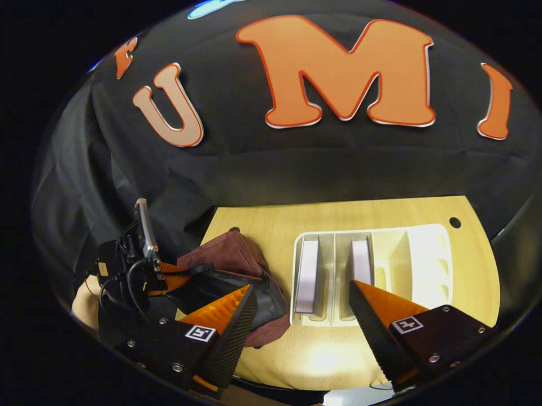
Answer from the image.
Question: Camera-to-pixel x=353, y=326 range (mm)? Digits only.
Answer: 321

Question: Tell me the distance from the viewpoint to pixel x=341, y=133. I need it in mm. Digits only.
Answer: 344

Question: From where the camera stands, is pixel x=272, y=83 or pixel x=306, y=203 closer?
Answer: pixel x=272, y=83

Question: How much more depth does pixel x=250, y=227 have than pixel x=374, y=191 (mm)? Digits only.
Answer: 195

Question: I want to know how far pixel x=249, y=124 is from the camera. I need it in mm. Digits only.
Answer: 377

